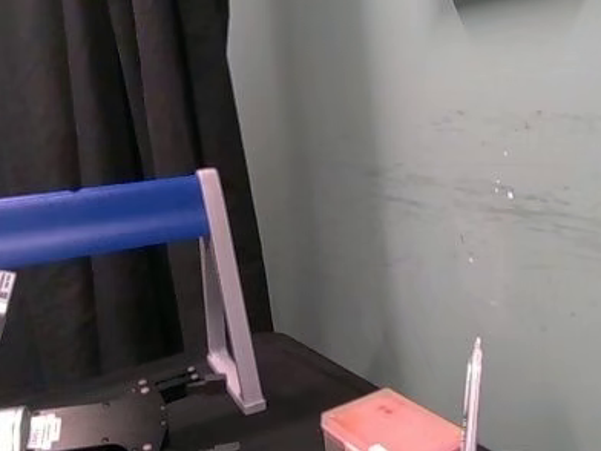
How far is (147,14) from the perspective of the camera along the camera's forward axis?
989mm

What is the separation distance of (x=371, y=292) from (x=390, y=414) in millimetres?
650

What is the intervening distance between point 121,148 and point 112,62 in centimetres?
15.1

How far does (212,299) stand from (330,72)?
0.579m

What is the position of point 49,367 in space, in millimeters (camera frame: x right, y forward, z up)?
(-486, 1225, -279)

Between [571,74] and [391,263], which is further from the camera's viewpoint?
[391,263]

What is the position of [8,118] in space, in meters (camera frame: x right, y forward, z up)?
(-0.545, 1.222, 0.198)

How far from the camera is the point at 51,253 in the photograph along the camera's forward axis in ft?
2.101

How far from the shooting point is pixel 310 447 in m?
0.617

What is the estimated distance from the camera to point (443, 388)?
105.5 cm

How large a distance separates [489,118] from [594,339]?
1.108 feet

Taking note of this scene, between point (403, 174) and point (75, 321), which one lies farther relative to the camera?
point (75, 321)

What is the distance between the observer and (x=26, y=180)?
4.049ft

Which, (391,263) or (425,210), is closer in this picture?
(425,210)

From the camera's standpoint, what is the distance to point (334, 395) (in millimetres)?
722

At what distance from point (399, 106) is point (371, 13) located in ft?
0.549

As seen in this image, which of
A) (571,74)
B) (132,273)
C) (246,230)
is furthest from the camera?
(132,273)

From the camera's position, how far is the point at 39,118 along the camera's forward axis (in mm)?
1209

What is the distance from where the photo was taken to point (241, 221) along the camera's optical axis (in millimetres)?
1077

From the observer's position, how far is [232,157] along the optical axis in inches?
41.31

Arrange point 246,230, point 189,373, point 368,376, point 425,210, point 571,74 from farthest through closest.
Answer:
point 368,376
point 246,230
point 425,210
point 571,74
point 189,373

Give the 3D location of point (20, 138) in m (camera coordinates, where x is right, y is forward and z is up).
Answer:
(-0.525, 1.224, 0.161)

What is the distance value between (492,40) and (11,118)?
2.953 ft
